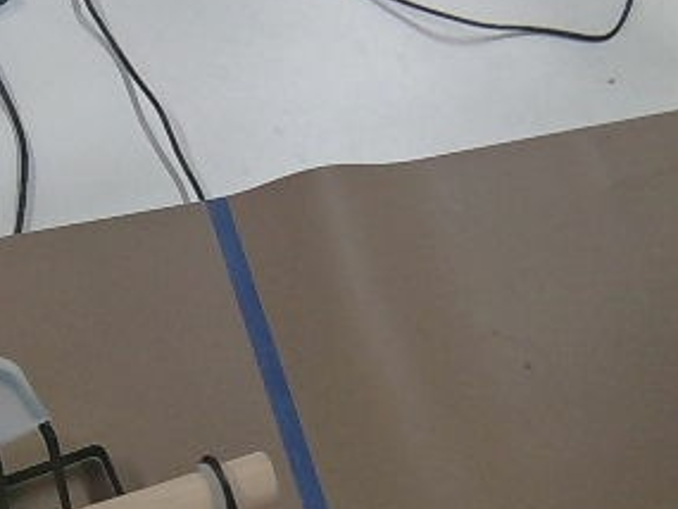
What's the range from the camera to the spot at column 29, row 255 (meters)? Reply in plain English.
Along the camera's viewing axis, the spot at column 29, row 255 is 0.507 m out.

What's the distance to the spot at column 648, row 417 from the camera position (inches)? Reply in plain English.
The z-distance from the camera to the spot at column 648, row 417 is 22.7 in.

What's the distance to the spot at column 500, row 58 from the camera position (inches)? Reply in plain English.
The spot at column 500, row 58 lies at roughly 30.7 in from the camera.

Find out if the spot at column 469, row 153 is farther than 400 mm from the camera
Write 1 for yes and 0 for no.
1

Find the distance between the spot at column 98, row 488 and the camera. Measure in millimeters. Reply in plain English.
The spot at column 98, row 488 is at a depth of 468 mm.

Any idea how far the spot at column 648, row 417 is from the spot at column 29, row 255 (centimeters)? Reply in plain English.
The vector from the spot at column 648, row 417 to the spot at column 29, row 255 has a length of 31.7 cm.

